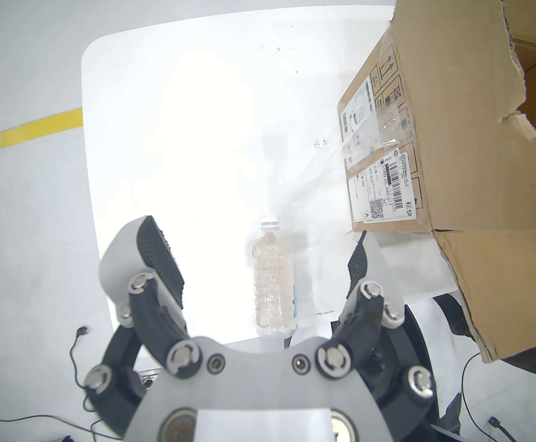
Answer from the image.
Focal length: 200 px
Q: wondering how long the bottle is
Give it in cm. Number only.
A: 16.9
